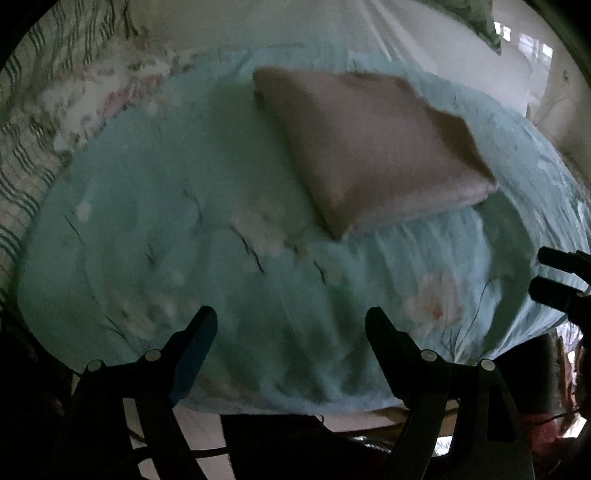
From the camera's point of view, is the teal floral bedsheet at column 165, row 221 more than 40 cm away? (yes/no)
no
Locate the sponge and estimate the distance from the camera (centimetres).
can't see any sponge
